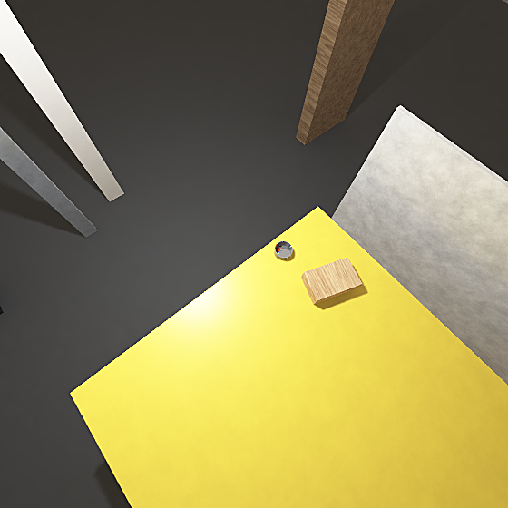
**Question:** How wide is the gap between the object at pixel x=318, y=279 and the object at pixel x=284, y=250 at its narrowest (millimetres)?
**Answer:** 90 mm

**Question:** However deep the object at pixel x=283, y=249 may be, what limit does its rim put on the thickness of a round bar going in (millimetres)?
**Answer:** 68 mm

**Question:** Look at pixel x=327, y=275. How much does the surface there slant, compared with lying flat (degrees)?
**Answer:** 0°

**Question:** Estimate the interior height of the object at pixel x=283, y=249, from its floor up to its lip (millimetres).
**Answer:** 29 mm

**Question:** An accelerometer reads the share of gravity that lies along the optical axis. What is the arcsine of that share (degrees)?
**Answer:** 66°

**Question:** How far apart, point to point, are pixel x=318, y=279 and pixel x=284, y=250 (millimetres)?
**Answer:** 194 mm

